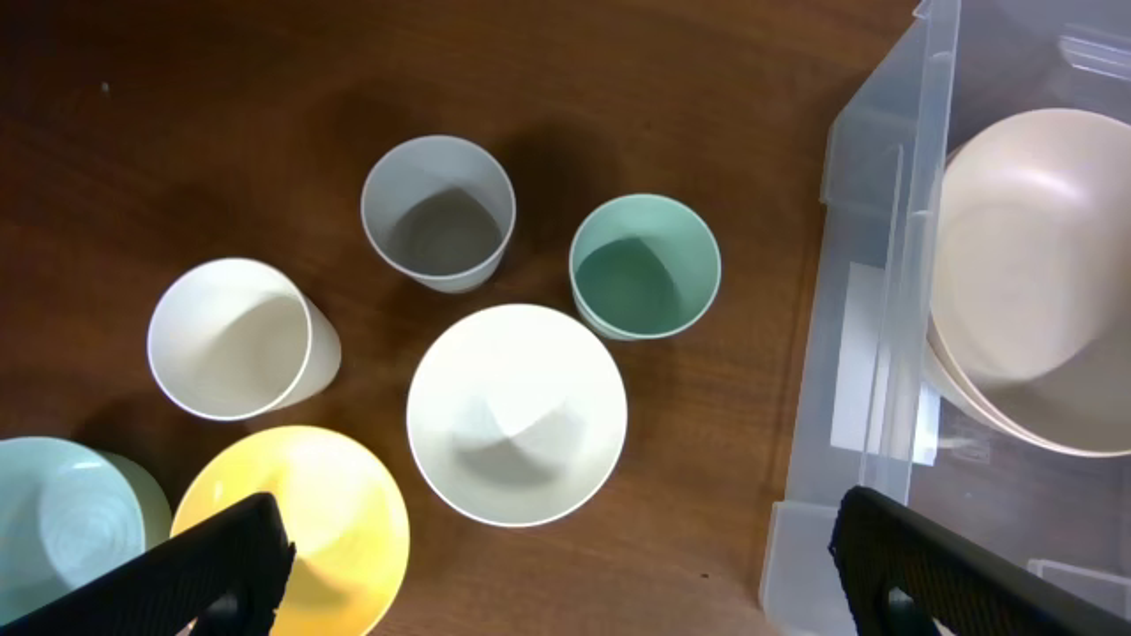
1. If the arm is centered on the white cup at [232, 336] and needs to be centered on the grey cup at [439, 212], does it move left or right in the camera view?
Right.
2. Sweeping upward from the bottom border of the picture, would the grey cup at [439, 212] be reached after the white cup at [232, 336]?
Yes.
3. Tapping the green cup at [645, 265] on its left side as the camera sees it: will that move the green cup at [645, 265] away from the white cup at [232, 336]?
Yes.
